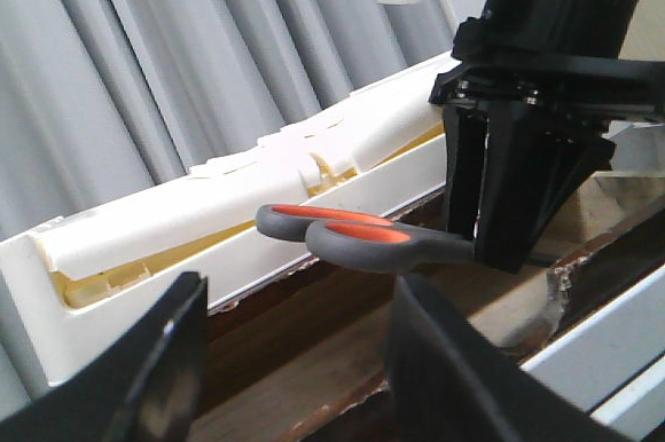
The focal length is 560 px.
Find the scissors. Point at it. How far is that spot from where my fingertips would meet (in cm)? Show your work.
Where the fingertips would meet: pixel (296, 311), depth ≈ 11.6 cm
Scissors: pixel (360, 242), depth ≈ 20.8 cm
Forward = object depth - fingertip depth = 20.8 - 11.6 = 9.2 cm
Right of the fingertips ≈ 2.3 cm
Down from the fingertips ≈ 0.1 cm
Distance = √(forward² + right² + down²) = √(9.2² + 2.3² + 0.1²) = 9.5 cm
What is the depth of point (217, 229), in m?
0.293
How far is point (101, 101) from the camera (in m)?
0.781
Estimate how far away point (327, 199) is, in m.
0.310
